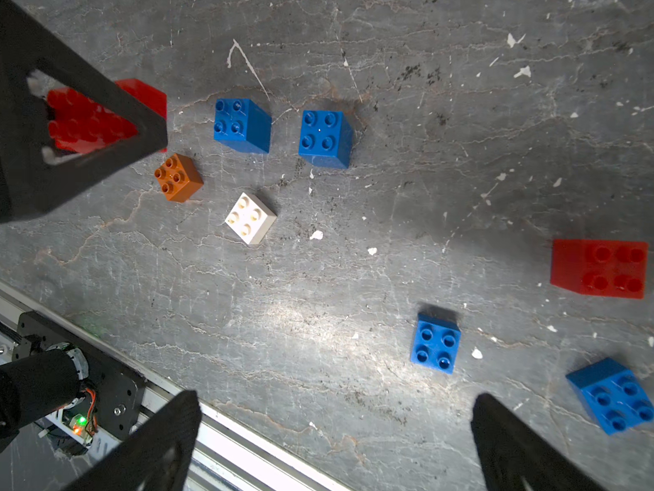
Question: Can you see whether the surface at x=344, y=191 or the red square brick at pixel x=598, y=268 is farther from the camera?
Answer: surface at x=344, y=191

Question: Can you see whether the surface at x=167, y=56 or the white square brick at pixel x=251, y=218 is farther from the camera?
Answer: surface at x=167, y=56

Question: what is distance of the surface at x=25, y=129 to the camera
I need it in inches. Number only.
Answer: 3.8

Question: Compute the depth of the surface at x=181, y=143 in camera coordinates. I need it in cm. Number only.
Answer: 29.3

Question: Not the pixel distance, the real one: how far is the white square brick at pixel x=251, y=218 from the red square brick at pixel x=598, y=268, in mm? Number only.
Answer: 249

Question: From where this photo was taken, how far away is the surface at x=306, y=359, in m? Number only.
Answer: 0.258

